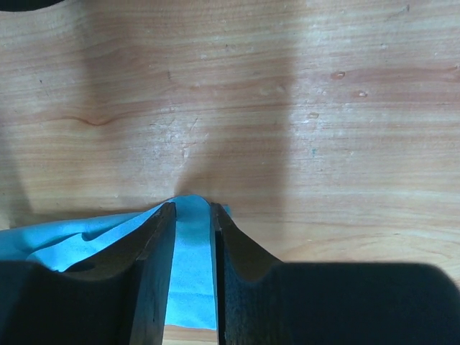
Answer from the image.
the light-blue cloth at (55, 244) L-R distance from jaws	left by 76 mm
